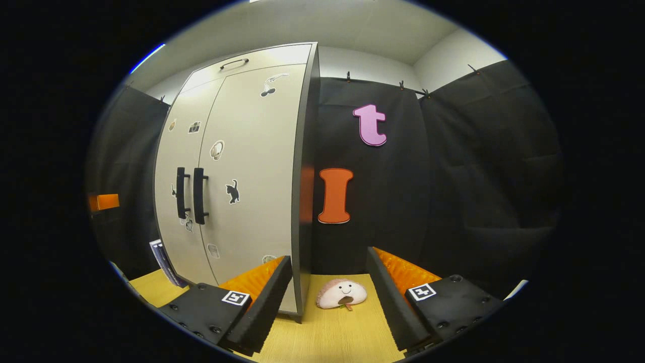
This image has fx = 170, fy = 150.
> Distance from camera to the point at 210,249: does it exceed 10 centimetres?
Yes.
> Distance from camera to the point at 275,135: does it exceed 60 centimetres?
No.
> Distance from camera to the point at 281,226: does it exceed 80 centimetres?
No.
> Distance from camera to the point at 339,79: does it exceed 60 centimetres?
Yes.
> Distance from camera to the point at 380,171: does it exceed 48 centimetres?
Yes.
